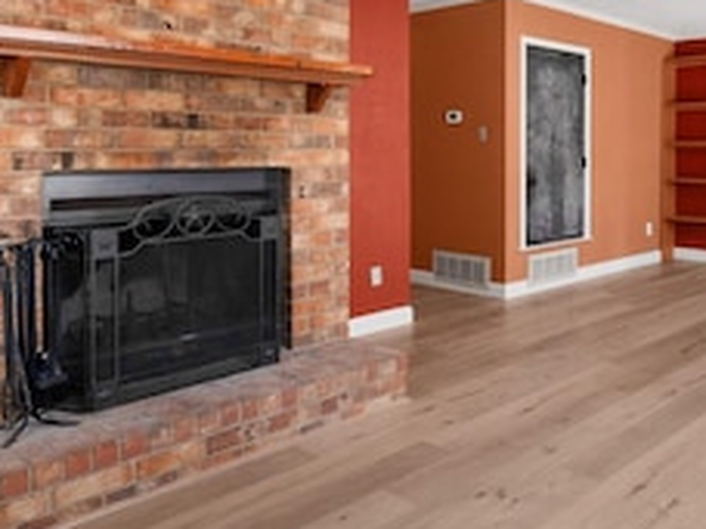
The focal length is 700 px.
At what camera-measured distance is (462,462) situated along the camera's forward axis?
267cm

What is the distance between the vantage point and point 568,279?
230 inches

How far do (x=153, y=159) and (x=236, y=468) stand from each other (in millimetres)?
1250

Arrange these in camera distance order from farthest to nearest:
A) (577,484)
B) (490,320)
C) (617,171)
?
(617,171)
(490,320)
(577,484)

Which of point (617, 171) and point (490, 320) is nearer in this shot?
point (490, 320)

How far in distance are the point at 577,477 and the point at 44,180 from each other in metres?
2.19

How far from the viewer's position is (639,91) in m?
6.32

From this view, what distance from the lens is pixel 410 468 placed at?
2.69 meters

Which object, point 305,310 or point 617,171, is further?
point 617,171

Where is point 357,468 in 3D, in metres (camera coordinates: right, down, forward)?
(0.08, 0.71, 2.75)

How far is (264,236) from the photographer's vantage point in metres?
3.34

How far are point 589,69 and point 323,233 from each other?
3.50 meters

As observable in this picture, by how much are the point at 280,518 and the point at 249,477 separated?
13.8 inches

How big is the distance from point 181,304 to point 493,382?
144cm

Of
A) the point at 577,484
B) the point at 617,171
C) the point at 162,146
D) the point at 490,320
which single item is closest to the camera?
the point at 577,484

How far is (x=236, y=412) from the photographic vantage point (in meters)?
2.94

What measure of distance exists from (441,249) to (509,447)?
134 inches

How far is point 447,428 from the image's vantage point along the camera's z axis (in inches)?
118

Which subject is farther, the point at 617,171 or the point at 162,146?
the point at 617,171

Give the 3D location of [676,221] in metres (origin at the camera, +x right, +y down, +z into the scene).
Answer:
(3.41, -0.43, 6.70)

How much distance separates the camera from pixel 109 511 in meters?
2.70

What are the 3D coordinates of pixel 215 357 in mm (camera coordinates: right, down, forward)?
(-467, 344, 3238)

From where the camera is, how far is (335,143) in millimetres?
3611
